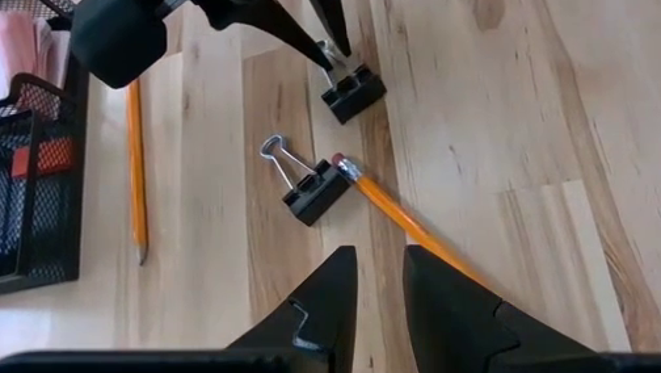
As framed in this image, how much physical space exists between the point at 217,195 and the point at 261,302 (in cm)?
7.0

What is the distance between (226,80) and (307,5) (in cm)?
7.1

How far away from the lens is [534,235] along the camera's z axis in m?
0.198

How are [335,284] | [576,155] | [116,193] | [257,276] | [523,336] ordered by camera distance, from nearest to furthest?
[523,336] < [335,284] < [576,155] < [257,276] < [116,193]

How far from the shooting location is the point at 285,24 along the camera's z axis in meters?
0.219

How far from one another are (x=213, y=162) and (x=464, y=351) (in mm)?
223

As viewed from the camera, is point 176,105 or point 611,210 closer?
point 611,210

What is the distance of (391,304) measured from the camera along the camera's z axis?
0.686 ft

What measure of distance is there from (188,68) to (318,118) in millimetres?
105

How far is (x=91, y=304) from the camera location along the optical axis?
25.9 centimetres

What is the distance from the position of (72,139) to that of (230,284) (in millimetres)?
154

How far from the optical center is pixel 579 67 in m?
0.215

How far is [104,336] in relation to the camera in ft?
0.821

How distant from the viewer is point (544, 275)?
192mm

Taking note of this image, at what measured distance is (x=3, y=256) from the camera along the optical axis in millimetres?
280

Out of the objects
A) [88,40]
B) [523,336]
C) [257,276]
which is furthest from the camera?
[257,276]

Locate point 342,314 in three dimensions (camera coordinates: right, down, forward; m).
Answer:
(0.002, 0.021, 0.070)

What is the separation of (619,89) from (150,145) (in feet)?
0.898

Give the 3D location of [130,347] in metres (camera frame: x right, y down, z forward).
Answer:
(-0.114, 0.091, 0.243)

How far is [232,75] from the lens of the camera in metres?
0.278

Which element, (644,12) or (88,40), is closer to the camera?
(88,40)

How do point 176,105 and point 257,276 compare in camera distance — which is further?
point 176,105

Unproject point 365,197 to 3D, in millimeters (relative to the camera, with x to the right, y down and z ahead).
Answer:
(19, 6, 229)
